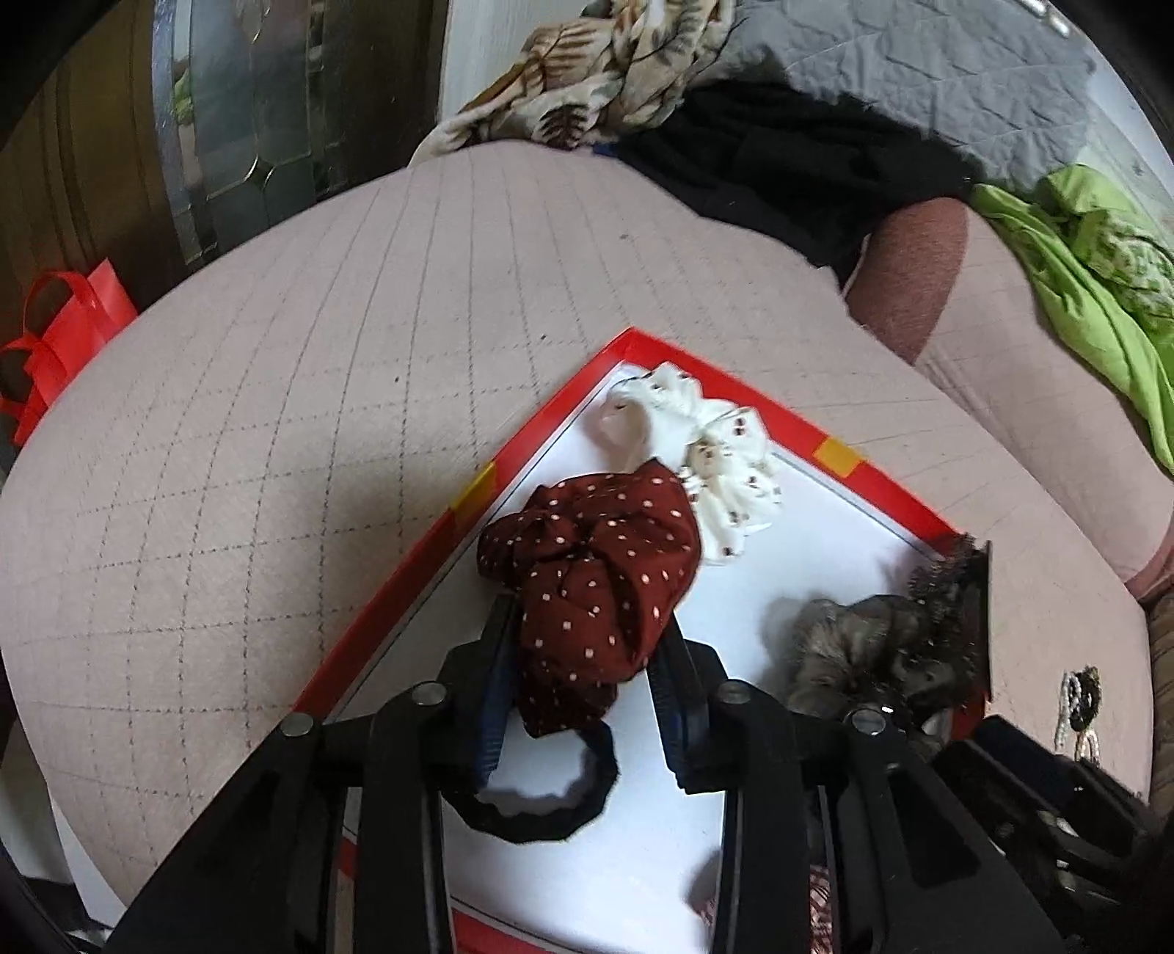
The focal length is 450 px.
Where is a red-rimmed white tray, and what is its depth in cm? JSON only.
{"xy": [833, 544], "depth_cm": 20.8}
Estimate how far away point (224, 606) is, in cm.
13.5
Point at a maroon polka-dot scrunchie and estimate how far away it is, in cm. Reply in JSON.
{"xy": [601, 555], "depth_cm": 11.2}
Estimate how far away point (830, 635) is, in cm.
14.9
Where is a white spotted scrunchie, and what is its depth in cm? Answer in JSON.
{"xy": [715, 445], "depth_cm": 18.5}
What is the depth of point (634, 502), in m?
0.13
